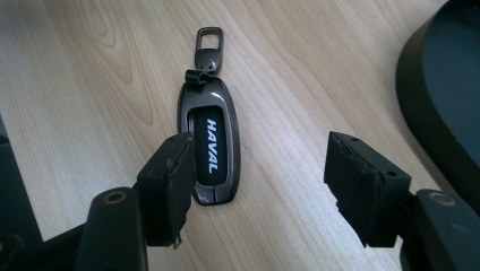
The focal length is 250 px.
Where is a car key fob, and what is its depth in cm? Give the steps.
Location: (207, 115)
Opposite edges: (195, 53), (221, 204)
Apparent size = √((221 − 195)² + (204 − 53)²) = 153 px
Actual size ≈ 11.3 cm
Depth = focal length × actual size ÷ apparent size = 250 × 11.3 ÷ 153 = 18.5 cm
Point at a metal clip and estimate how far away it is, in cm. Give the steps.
Location: (208, 54)
Opposite edges: (196, 50), (221, 51)
Apparent size = √((221 − 196)² + (51 − 50)²) = 25 px
Actual size ≈ 1.9 cm
Depth = focal length × actual size ÷ apparent size = 250 × 1.9 ÷ 25 = 19.0 cm
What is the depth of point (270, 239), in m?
0.165
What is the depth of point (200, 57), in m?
0.188
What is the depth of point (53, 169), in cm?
17.9
